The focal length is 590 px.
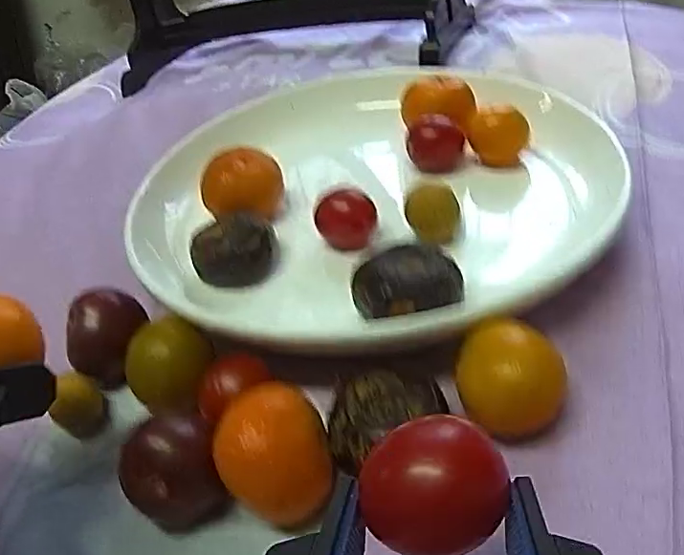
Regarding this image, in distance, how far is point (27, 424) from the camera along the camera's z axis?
244 mm

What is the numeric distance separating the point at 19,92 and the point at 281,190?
1.22 metres

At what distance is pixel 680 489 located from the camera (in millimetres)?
157

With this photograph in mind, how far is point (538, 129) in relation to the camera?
328 millimetres

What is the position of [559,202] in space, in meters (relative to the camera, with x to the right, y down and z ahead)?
(0.108, -0.040, 0.283)

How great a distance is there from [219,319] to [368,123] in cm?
21.3

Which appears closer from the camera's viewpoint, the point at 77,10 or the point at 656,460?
the point at 656,460

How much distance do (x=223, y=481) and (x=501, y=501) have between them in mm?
97

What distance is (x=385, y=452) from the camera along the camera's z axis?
0.366 ft

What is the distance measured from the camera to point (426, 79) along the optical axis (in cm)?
34.7

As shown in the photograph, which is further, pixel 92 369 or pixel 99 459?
pixel 92 369

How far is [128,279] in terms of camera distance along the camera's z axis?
1.033ft

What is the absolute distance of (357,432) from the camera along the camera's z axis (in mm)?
185

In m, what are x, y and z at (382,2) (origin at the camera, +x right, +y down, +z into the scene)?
(0.030, -0.266, 0.524)

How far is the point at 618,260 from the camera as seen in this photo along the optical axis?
0.25m

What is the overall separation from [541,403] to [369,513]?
0.09 metres

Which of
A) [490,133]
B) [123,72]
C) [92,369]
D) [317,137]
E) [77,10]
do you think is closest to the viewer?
[92,369]

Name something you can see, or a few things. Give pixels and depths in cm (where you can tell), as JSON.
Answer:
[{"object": "white plate", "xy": [567, 250]}, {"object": "red tomato", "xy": [433, 484], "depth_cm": 10.3}]
